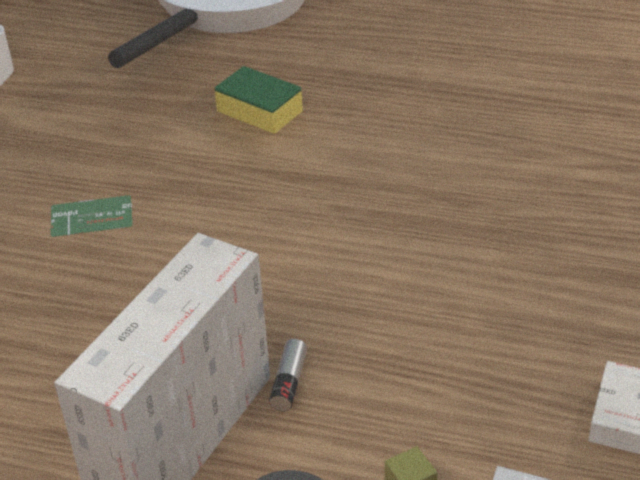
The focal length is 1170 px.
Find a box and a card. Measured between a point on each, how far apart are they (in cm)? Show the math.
Box: at (170, 369), depth ~ 89.4 cm
Card: at (91, 216), depth ~ 125.4 cm
Gap in the image plane ~ 18.0 cm
Depth gap = 125.4 - 89.4 = 36.0 cm
Distance = sqrt(gap in the image plane**2 + depth gap**2) = sqrt(18.0**2 + 36.0**2) = 40.2 cm
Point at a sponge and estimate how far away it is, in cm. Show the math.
Pixel: (259, 99)
Edges: (219, 83), (297, 114)
Span in pixels = sqrt((297 - 219)**2 + (114 - 83)**2) = 84 px
Physical span ~ 9.7 cm
Distance = focal length * physical span / span in pixels = 1170 * 9.7 / 84 = 135.1 cm
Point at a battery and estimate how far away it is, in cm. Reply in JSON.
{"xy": [288, 375], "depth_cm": 104.2}
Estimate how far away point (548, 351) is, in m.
1.08
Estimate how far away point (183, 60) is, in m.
1.49
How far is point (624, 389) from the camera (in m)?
1.01
